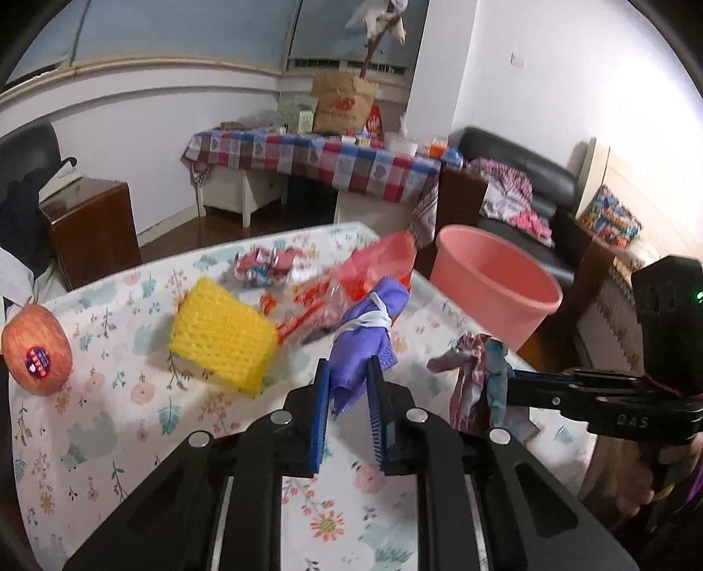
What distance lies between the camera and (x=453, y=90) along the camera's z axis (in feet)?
3.72

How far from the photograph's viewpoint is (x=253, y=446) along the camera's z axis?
0.06 metres

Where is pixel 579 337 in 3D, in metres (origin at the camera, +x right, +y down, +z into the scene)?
(1.155, 0.193, 0.988)

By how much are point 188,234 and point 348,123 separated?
1.06m

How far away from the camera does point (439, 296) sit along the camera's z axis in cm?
31.0

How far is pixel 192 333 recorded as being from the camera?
151 millimetres

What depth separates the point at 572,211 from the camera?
116.2 cm

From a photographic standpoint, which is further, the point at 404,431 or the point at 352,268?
the point at 352,268

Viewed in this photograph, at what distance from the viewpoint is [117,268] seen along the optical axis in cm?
38.5

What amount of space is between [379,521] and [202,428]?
0.14 meters

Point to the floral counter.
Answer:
(110, 422)

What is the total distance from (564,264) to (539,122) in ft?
3.21

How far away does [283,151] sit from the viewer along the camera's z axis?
107.7 centimetres

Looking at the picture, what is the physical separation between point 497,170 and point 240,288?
1.38m

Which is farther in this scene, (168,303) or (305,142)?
(305,142)

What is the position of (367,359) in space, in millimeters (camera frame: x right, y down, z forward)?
(9, 30, 133)

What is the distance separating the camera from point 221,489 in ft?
0.20

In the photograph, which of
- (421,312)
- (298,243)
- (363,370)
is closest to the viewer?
(363,370)
